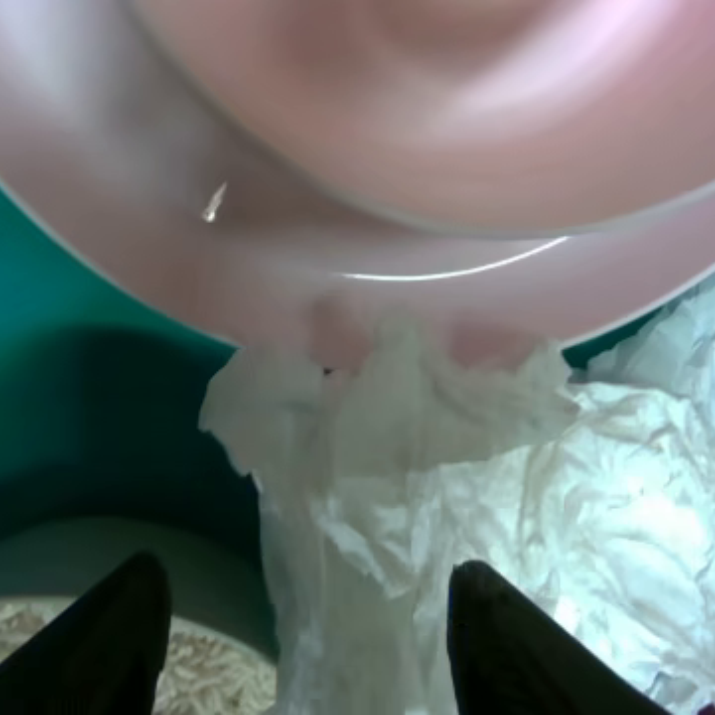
(1) Which vertical line of a 3x3 composition grid lies closer to the plate @ (104, 147): right or left?
Solution: Left.
(2) If the robot turned its wrist camera as little as possible so that the plate @ (104, 147) ended up dead centre, would it turn left or right?
Solution: Left.
(3) Which side, left or right, should the arm veer to deliberately nudge the rice @ (215, 678)?
Solution: Left.
